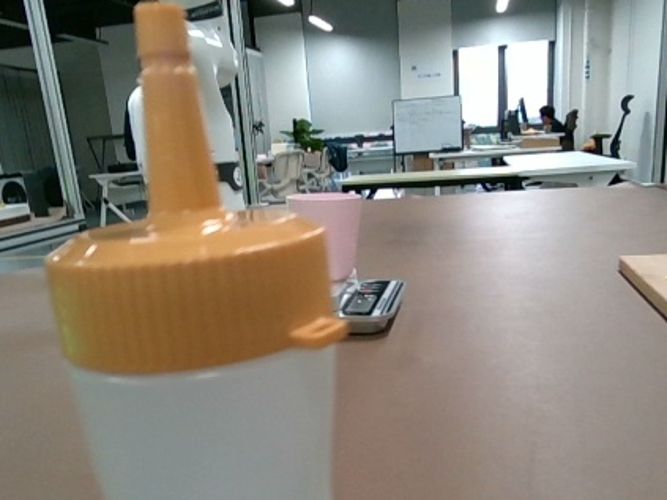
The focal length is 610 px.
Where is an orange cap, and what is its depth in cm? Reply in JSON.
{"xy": [191, 287], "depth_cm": 10.8}
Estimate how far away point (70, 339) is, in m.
0.118
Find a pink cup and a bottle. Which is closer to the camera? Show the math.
Pink cup: at (335, 210), depth: about 58.7 cm
Bottle: at (197, 324), depth: about 10.9 cm
Compare the depths: 10.9 < 58.7
Closer: bottle
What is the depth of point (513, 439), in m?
0.355
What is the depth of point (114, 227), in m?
0.121
